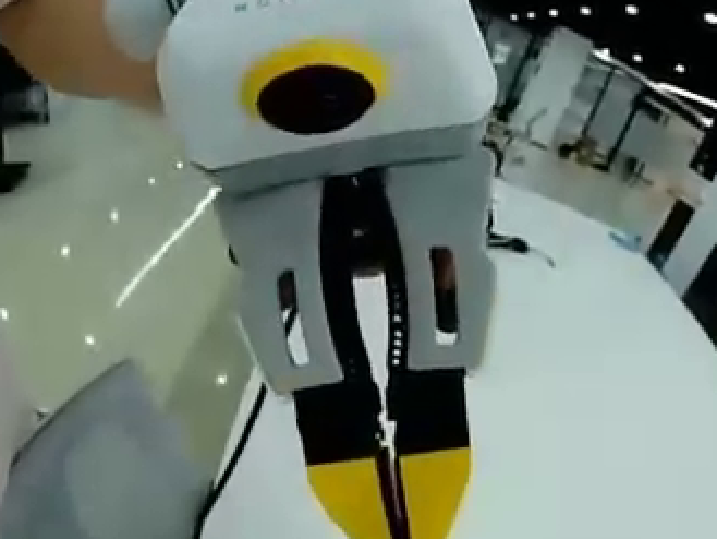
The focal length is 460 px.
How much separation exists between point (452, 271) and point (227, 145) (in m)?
0.06

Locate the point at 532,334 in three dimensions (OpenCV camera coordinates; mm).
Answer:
(313, 112, 781)

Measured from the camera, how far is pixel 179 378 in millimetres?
1702

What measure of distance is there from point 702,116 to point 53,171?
6514 mm

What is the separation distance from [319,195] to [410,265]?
29mm

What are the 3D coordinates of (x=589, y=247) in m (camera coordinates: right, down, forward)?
(0.727, -0.091, 1.338)

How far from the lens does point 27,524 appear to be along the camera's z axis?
0.660ft

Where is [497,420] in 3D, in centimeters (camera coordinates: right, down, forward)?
(18.7, 19.9, 57.3)

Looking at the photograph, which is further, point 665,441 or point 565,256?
point 565,256

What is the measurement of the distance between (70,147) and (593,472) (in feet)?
13.08

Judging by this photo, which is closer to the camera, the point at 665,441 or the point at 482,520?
the point at 482,520

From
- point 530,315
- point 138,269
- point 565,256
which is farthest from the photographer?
point 138,269

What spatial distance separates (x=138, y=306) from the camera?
1973 mm

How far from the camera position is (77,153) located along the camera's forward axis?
3092 mm

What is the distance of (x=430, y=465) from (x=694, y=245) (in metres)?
3.32

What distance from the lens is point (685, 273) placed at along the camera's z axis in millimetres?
2553

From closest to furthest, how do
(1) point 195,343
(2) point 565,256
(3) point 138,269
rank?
(2) point 565,256, (1) point 195,343, (3) point 138,269

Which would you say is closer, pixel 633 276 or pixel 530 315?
pixel 530 315

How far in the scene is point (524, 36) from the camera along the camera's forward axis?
510.2 centimetres

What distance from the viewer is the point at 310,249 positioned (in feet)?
0.39

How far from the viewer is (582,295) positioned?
100.4 centimetres

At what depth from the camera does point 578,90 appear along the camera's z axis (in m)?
5.18

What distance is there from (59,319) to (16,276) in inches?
18.67
